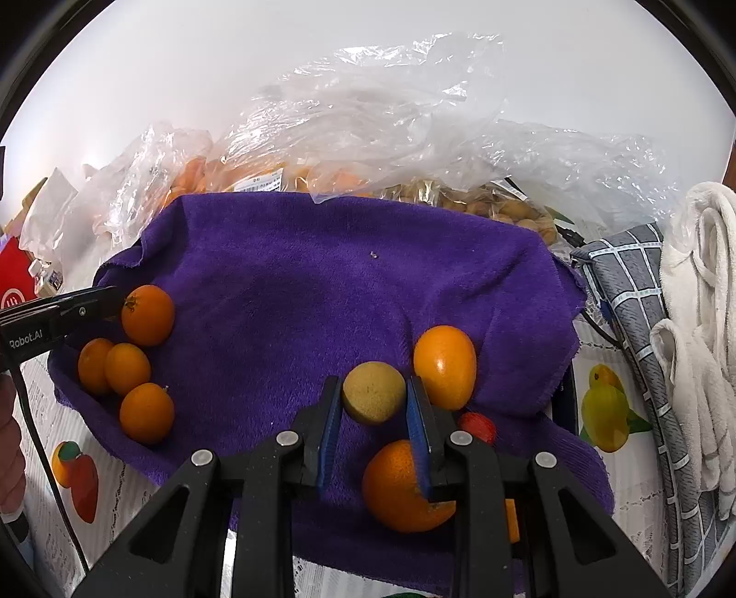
From the lens, the point at (286, 248) is about 20.8 cm away.
Comparing the point at (364, 521) with the point at (269, 379), the object at greater depth is the point at (269, 379).
The depth of the point at (277, 366) is 14.9 cm.
Depth-wise, the point at (583, 236) exceeds the point at (591, 158) by 8.4 cm.
